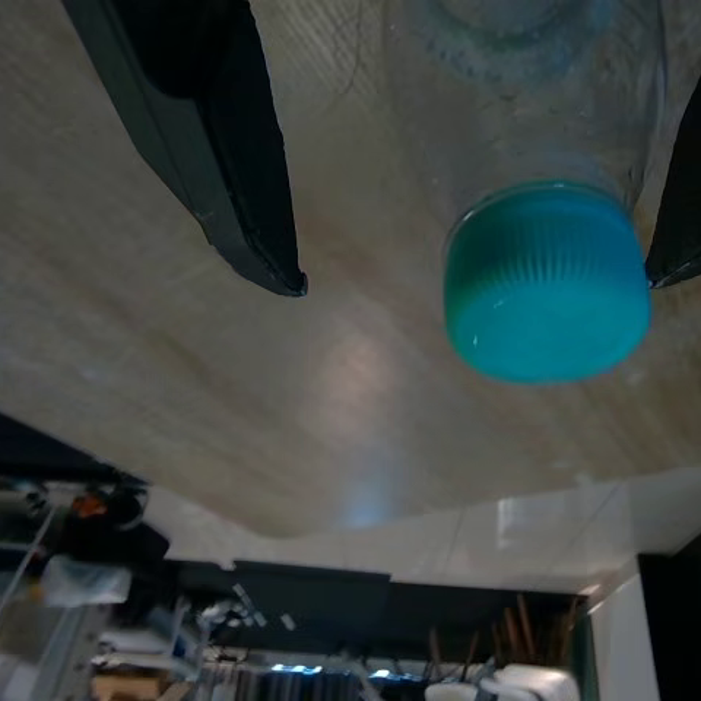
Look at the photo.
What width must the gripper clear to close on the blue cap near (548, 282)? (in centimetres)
About 3.0 cm, judging by the image.
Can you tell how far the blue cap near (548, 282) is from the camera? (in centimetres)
The camera is 8.1 cm from the blue cap near (548, 282).
